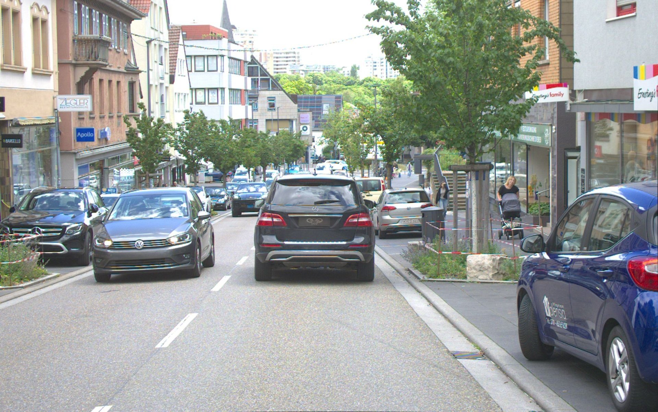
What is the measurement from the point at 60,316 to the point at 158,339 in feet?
10.1

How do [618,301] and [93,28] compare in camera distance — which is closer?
[618,301]

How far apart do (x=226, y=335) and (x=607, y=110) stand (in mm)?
14269

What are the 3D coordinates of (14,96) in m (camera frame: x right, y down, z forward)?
(-8.32, -2.78, 31.25)

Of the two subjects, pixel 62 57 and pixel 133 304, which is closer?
pixel 133 304

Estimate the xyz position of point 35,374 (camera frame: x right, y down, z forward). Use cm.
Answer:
(-240, 141, 968)

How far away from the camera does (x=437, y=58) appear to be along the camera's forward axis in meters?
19.8

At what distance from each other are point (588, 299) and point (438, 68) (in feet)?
38.3

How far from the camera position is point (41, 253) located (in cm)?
2094

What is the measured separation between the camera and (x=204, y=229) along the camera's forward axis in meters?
20.3

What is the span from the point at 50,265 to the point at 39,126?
65.4ft

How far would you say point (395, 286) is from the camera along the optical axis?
18.1 meters

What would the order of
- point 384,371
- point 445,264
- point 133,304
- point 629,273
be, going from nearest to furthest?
point 629,273
point 384,371
point 133,304
point 445,264

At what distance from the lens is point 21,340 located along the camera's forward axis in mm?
12047

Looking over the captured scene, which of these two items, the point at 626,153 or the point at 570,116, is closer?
the point at 626,153

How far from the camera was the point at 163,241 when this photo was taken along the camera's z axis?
1950 cm

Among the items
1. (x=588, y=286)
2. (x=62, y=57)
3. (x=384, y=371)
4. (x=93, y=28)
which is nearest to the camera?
(x=588, y=286)

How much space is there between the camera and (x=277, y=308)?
48.2 ft

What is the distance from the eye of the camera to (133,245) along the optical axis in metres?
19.5

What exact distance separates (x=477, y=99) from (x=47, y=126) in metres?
24.1

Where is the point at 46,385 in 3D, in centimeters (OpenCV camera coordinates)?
(-217, 141, 908)

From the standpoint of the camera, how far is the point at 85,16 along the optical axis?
46444 mm

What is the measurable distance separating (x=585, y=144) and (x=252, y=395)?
23.0m
